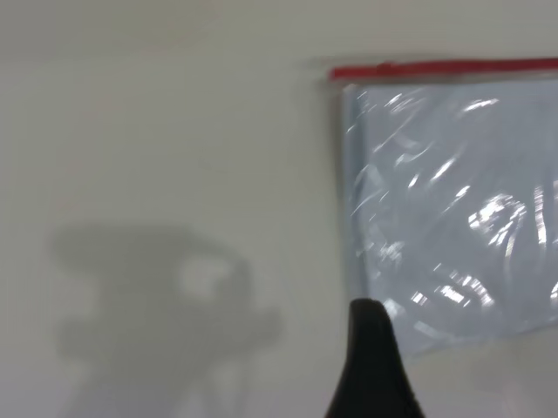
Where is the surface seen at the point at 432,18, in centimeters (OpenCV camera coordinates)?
(13.2, -17.8, 48.6)

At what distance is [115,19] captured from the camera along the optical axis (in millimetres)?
423

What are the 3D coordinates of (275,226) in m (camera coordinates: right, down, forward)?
(-0.008, 0.009, 0.438)

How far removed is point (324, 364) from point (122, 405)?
6.24 inches

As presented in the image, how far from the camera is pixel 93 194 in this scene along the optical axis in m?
0.41

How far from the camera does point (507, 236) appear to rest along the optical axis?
0.48 metres

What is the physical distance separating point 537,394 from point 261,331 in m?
0.26

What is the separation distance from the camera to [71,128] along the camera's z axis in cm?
41.0

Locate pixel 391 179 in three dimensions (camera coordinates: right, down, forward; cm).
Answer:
(9.1, -3.1, 46.1)

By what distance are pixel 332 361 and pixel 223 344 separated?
91mm

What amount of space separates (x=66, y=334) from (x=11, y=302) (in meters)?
0.04

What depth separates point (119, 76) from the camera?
42.1 centimetres

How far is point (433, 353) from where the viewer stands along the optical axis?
45.9 cm

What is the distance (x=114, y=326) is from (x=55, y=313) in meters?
0.04

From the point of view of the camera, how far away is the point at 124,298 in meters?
0.41

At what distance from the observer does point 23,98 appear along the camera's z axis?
15.91 inches

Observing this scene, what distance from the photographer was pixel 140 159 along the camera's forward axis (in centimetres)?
41.9

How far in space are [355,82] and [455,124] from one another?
99 millimetres

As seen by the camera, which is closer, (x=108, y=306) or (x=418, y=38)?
(x=108, y=306)
